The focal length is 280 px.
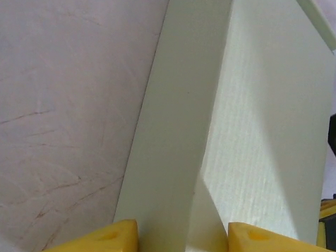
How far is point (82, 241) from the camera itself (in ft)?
0.248

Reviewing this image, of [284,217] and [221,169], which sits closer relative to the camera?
[221,169]

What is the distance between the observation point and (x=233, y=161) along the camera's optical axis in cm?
9.3

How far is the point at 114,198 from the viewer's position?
0.356 feet

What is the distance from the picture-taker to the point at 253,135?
101 millimetres

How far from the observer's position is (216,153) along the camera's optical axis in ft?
0.286

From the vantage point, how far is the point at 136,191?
0.320ft

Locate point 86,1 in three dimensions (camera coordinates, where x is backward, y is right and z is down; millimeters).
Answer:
(-103, -30, -45)

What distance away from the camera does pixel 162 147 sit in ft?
0.312

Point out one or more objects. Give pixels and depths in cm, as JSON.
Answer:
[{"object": "paper box", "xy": [241, 104], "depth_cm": 9.7}]

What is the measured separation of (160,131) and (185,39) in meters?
0.038

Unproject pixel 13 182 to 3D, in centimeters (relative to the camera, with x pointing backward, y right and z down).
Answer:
(-8.6, -4.7, 1.7)

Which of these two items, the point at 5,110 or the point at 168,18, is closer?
the point at 5,110

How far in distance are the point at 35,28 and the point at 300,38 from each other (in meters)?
0.112

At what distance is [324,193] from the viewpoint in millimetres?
263

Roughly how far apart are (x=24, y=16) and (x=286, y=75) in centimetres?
10.2

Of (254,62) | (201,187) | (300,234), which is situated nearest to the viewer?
(201,187)

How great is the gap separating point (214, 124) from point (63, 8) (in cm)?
6.5
